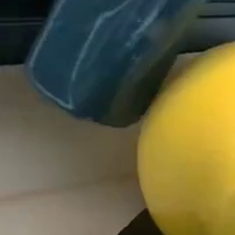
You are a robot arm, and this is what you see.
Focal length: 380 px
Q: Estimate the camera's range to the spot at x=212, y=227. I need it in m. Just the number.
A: 0.060
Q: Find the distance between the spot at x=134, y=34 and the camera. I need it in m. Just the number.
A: 0.062
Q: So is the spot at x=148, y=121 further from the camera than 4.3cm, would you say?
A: yes
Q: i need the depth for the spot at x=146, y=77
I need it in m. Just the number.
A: 0.066
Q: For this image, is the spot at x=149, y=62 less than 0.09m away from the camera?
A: yes
